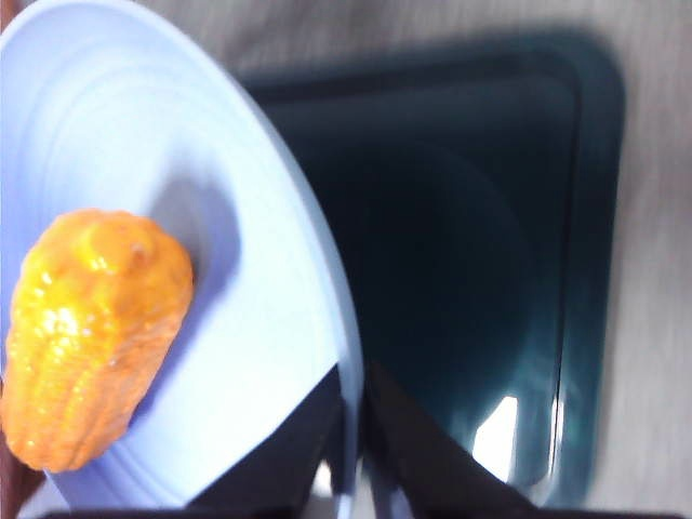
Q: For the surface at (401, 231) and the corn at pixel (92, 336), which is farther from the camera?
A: surface at (401, 231)
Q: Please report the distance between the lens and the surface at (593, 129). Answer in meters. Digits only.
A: 0.153
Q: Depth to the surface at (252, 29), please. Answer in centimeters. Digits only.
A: 23.1
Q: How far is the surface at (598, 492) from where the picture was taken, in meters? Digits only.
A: 0.159
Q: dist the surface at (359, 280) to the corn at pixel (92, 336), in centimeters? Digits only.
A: 9.9
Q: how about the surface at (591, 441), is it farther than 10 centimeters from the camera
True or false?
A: True
